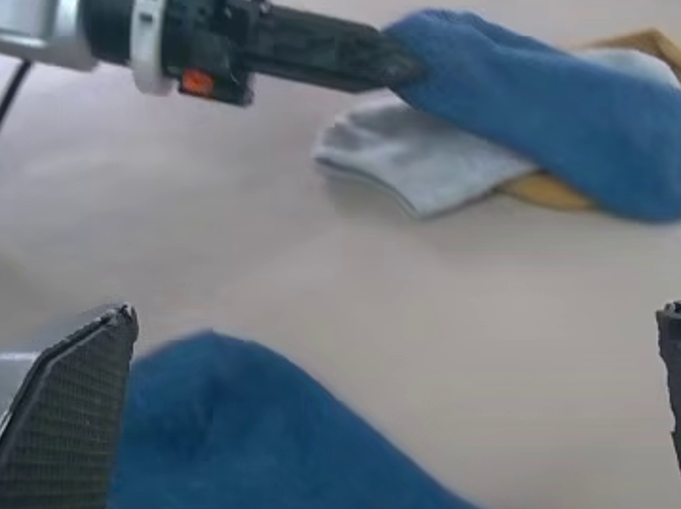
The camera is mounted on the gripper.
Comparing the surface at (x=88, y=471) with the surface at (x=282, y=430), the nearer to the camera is the surface at (x=88, y=471).
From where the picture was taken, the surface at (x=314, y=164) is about 38 centimeters away.
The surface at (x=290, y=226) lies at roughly 34 centimeters from the camera.
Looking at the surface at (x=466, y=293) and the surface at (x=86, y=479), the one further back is the surface at (x=466, y=293).
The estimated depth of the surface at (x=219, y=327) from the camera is 29 centimeters.
